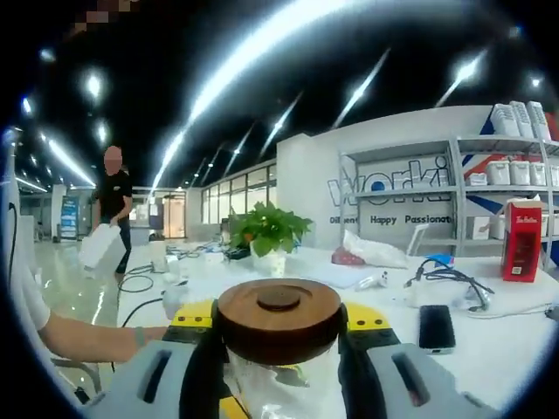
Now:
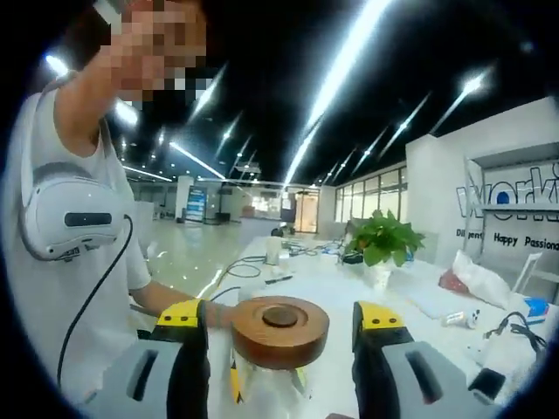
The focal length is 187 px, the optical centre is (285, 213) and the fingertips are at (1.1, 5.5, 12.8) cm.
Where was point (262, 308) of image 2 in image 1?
[254, 294]
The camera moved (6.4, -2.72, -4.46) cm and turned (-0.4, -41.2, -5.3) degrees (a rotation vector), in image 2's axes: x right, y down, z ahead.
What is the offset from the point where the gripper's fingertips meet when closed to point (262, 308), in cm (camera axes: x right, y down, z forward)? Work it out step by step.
Match in image 1: (254, 294)
Lens distortion: small
Without the rotation = (254, 294) rotated by (0.4, 41.2, 5.3) degrees = (391, 307)
Shift in x = 391 − 262 = 129 px
Pixels from centre = 391 − 285 = 106 px
Depth = (focal length × move right − pixels from centre × move ahead) / shift = (187 × 6.4 − 106 × (-4.46)) / 129 = (1196.8 − (-472.76)) / 129 = 1669.56 / 129 = 12.9 cm
Right of the camera ≈ -1.8 cm
Down from the camera ≈ 7.3 cm
Offset = (right, down, depth) − fingertips = (-1.8, 7.3, 12.9) − (1.1, 5.5, 12.8) = (-2.9, 1.8, 0.1) cm
Is that point where the fingertips would close? maybe
